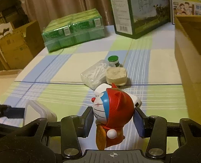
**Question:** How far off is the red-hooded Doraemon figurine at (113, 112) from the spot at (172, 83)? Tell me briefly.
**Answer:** About 9.9 inches.

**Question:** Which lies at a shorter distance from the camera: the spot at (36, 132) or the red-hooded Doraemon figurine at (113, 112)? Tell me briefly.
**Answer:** The spot at (36, 132) is closer to the camera.

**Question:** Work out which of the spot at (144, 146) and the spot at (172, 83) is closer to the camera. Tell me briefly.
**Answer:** The spot at (144, 146).

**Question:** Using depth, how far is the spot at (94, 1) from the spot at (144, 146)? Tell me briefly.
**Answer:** It comes to 58.8 inches.

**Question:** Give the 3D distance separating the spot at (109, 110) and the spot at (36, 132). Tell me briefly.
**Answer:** About 2.6 inches, straight-line.

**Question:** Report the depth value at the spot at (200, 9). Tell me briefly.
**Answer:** 16.7 inches from the camera.

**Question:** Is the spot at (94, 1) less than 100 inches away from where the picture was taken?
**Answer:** yes

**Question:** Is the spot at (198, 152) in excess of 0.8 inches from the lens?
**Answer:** yes

